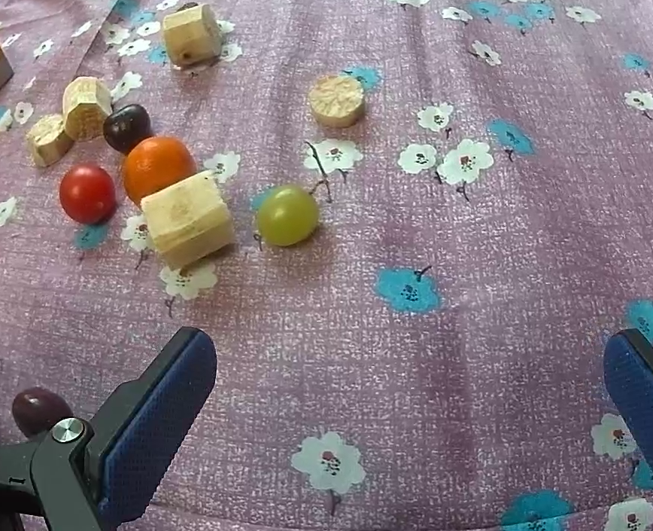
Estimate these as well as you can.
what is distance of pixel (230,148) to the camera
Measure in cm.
about 23.1 cm
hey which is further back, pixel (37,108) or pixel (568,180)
pixel (37,108)
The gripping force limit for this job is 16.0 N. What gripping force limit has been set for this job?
16.0 N
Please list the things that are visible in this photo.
The photo shows a green grape, dark grapes, a small red tomato-like fruit, an orange fruit, several pale cut pieces, a floral cloth and two gripper fingers.
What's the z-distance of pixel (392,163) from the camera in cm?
about 21.3 cm
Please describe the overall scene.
Several small round fruits and pale cut pieces are scattered over a purple cloth printed with white and blue flowers. Most of them are grouped toward the upper left, while the right side of the cloth is largely clear. The blue-padded fingers of a gripper reach in from the lower left and right edges.
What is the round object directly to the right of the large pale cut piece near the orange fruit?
It is a green grape with a thin stem.
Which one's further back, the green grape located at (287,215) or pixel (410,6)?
pixel (410,6)
